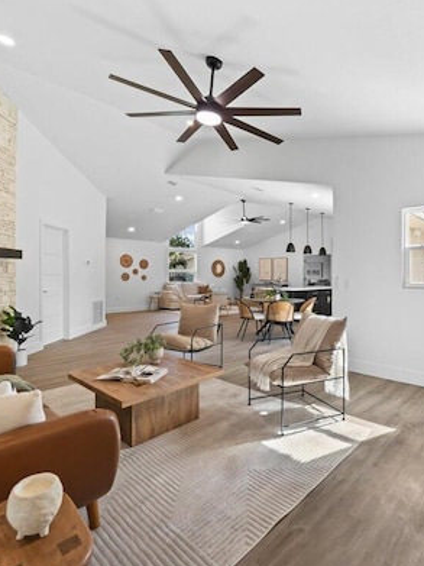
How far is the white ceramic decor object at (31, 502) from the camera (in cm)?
95.7
